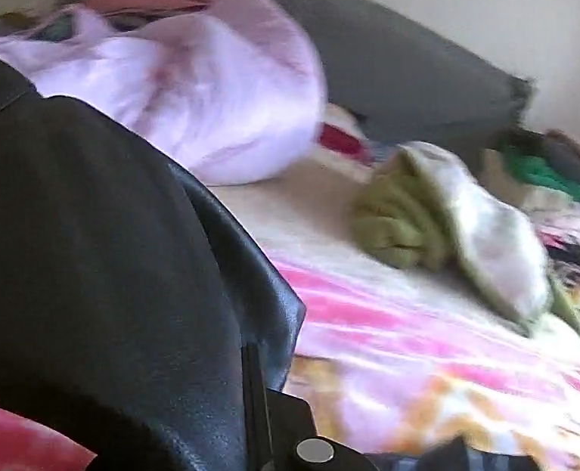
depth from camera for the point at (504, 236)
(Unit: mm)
988
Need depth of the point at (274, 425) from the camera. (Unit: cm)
8.5
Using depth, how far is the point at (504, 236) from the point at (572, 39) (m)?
1.718
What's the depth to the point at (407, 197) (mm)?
933
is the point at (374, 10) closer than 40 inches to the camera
nope
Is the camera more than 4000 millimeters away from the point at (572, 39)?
nope
